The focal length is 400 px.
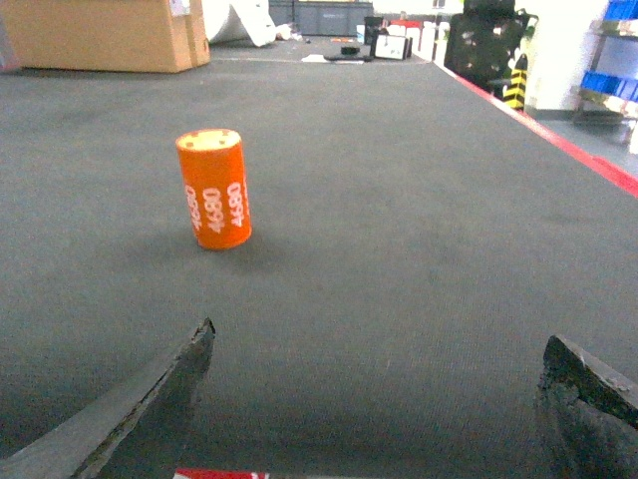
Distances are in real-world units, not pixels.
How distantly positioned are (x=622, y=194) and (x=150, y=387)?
0.51m

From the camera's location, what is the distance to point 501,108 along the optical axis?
80.7cm

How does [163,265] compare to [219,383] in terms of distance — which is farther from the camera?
[163,265]

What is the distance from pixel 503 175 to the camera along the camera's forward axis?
0.48 metres

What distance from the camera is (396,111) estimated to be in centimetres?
76.5

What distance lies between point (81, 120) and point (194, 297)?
1.849ft

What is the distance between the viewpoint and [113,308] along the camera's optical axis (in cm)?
25.9

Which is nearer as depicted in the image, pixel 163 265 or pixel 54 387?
pixel 54 387

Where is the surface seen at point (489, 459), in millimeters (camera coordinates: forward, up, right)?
(199, -105, 81)

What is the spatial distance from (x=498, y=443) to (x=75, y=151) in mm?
575

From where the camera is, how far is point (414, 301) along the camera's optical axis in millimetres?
269

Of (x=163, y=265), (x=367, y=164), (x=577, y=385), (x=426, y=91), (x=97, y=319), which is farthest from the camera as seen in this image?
(x=426, y=91)

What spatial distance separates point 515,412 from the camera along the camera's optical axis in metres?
0.21

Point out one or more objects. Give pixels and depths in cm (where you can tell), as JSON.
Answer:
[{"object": "red strip", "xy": [578, 150]}, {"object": "orange cap", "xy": [214, 190], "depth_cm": 29.1}]

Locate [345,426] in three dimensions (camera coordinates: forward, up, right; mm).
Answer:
(206, -92, 10)

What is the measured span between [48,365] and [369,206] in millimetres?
281

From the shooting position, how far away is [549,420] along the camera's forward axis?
0.10m

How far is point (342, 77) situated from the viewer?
1.11 meters
